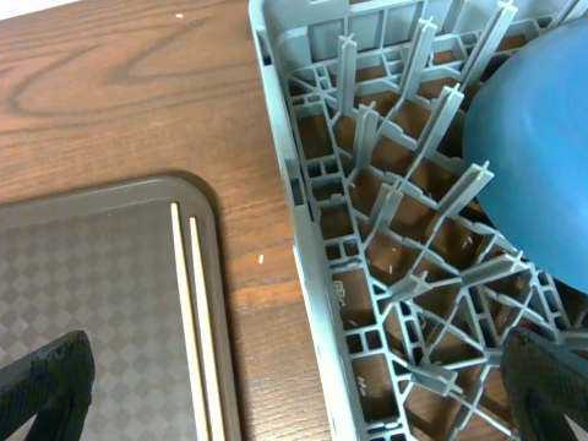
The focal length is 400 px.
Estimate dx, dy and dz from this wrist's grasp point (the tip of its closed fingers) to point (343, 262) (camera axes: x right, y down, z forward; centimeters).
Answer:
(3.5, -0.4, 19.6)

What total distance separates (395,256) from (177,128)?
218 millimetres

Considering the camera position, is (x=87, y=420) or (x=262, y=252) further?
(x=262, y=252)

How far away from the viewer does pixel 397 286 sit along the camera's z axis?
28.0 cm

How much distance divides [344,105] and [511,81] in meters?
0.123

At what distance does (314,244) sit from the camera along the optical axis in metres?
0.211

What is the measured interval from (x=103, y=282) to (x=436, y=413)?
26.7 cm

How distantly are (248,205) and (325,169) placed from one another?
7.0cm

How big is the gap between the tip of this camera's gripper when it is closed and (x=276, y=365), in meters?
0.210

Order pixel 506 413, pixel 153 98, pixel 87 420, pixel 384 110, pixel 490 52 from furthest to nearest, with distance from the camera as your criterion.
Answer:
pixel 153 98, pixel 384 110, pixel 490 52, pixel 506 413, pixel 87 420

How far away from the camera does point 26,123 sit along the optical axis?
36.9 centimetres

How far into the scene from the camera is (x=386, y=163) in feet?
1.058

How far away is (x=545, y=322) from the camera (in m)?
0.267

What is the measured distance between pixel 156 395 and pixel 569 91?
335mm

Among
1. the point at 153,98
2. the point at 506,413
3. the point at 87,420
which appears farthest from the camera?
the point at 153,98

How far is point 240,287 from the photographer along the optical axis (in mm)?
310

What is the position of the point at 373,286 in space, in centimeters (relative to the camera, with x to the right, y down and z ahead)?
(5.8, 4.8, 29.0)

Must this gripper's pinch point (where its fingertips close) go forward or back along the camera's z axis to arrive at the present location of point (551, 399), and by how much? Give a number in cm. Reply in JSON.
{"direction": "back", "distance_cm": 2.3}

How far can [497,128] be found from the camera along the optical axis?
23.8cm

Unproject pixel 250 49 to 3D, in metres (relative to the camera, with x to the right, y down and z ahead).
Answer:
(-0.041, -0.160, 0.371)

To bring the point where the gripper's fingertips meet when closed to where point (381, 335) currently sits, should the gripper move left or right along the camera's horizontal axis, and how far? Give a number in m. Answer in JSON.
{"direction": "right", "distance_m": 0.059}

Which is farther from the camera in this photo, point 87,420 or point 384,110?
point 384,110

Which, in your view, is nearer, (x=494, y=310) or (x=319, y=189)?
(x=494, y=310)

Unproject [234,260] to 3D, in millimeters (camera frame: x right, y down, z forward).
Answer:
(-47, 31, 316)

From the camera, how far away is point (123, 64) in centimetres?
37.8

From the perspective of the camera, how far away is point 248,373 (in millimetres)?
292

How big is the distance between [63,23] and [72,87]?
7.9 cm
